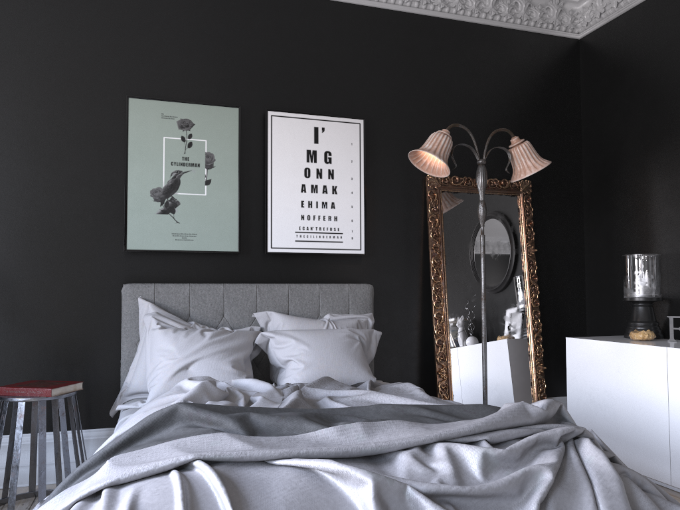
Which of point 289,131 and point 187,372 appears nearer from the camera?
point 187,372

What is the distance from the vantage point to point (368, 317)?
4358mm

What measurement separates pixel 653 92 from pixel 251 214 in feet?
10.6

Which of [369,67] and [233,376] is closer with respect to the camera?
[233,376]

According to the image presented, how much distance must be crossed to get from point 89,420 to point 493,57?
4.26 meters

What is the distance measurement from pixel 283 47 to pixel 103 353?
2590 millimetres

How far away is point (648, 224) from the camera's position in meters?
4.59

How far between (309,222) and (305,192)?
8.8 inches

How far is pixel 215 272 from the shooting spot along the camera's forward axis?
4.24 meters

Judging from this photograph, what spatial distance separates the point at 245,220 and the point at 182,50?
4.26 ft

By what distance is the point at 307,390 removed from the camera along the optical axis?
3081mm

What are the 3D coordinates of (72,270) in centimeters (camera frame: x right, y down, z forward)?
(-180, 3, 395)

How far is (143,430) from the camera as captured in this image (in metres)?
2.13

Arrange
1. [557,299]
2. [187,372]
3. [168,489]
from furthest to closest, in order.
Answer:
[557,299] > [187,372] > [168,489]

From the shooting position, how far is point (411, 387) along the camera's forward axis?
10.8 feet

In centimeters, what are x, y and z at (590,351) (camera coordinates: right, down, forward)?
(181, 61, 425)

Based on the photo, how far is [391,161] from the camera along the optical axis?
4709 millimetres

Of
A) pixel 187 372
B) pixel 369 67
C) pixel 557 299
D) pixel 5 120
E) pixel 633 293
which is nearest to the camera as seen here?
pixel 187 372

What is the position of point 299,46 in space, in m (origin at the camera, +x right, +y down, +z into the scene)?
(-0.31, -1.69, 4.52)

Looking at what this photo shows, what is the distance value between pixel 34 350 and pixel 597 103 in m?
4.84

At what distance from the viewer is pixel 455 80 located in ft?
16.2

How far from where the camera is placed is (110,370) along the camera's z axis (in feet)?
13.1
